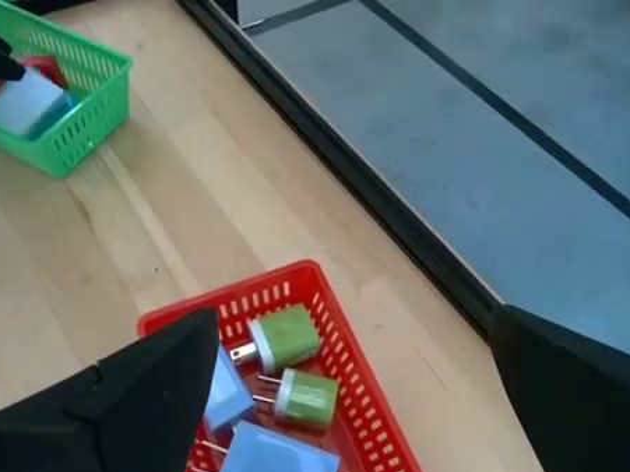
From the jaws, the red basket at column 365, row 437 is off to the right as seen in the photo.
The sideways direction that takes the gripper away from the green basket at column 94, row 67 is right.
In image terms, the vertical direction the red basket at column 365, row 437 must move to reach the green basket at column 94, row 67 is up.
